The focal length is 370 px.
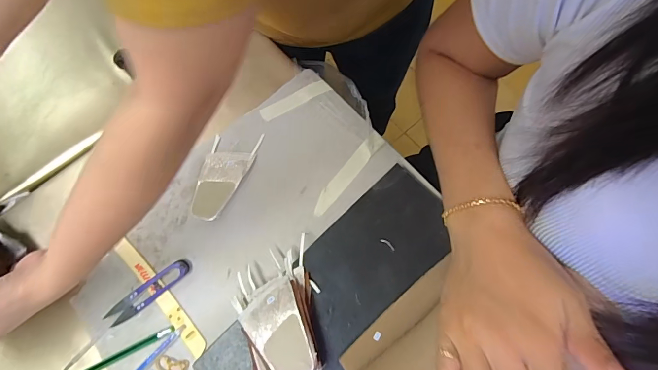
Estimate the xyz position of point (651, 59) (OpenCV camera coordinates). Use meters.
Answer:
(0.153, -0.060, 0.181)

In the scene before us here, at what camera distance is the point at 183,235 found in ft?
1.438

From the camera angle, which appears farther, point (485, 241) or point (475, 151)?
point (475, 151)

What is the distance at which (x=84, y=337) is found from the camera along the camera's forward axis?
40.4 centimetres

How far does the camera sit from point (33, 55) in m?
0.523

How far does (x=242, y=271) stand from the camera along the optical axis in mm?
423

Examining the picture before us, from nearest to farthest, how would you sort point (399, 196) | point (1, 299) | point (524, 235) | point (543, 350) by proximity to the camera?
point (543, 350), point (524, 235), point (1, 299), point (399, 196)

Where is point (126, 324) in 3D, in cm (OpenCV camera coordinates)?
(-22.3, 15.3, 40.7)

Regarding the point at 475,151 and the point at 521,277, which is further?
the point at 475,151

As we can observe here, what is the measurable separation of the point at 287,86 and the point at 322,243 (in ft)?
0.704

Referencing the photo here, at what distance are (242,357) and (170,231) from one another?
167 millimetres

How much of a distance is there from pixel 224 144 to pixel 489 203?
31.9cm

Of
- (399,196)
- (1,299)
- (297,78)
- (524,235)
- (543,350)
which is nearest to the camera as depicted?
(543,350)

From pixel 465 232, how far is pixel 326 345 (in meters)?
0.189

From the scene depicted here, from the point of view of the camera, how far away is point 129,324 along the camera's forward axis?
0.407m

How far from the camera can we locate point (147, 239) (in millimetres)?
435

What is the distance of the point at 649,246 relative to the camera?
0.737ft

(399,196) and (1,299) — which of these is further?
(399,196)

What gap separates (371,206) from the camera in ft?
1.365

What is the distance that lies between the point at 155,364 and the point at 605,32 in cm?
46.7

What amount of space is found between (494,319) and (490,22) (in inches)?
8.12

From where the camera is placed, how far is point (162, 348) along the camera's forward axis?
399 mm

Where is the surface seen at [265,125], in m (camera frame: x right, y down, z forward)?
(-0.083, -0.078, 0.476)
